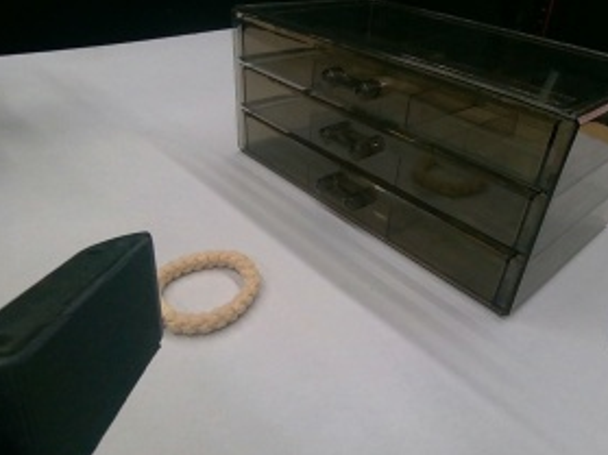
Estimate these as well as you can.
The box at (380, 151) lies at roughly 253 millimetres from the camera.
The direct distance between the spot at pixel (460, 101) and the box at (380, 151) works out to 58 millimetres.
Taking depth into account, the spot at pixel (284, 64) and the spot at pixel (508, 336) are 202 millimetres apart.
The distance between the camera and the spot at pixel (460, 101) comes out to 205 millimetres.
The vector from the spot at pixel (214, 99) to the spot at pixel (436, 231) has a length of 302 millimetres.
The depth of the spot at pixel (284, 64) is 293 millimetres.
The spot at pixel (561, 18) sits 1672 millimetres from the camera.
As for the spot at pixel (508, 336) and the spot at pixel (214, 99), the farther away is the spot at pixel (214, 99).
